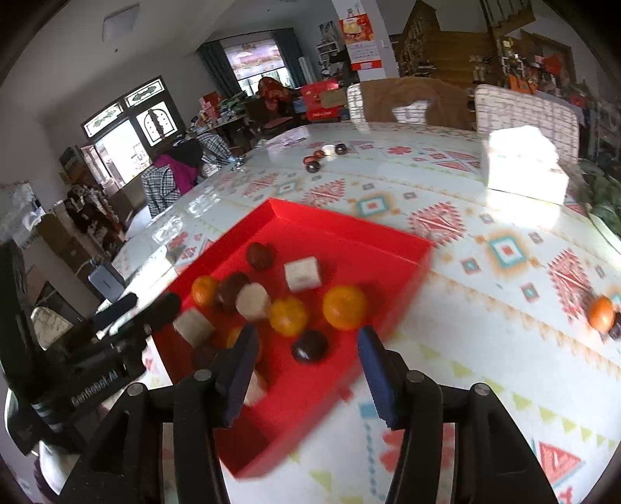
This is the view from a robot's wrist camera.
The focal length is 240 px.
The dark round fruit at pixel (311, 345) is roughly 0.029 m across.
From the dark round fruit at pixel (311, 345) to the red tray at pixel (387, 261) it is 0.116 m.
